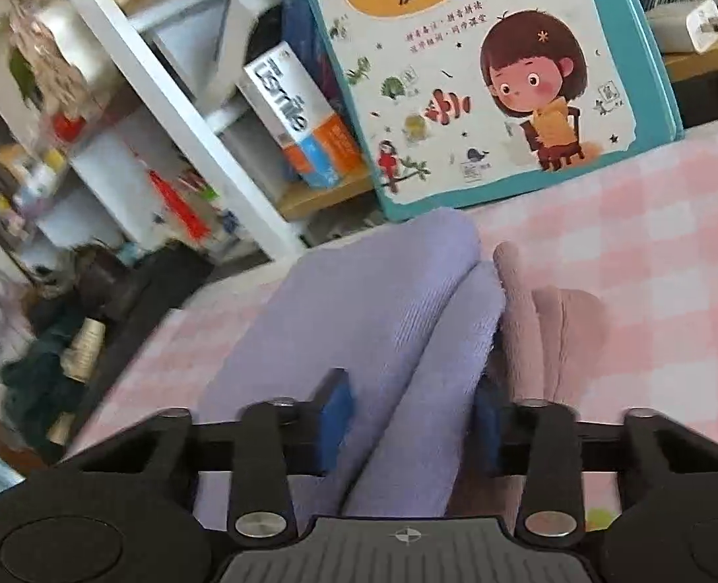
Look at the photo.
Which sits further from the lens, pixel [152, 210] or pixel [20, 103]? Return JSON. -> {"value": "pixel [20, 103]"}
What depth does the camera see pixel [701, 381] at? (in m) Return JSON. -> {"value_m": 0.144}
Relative to the camera, is pixel [614, 176] farther off than pixel [426, 128]? Return JSON. -> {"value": false}
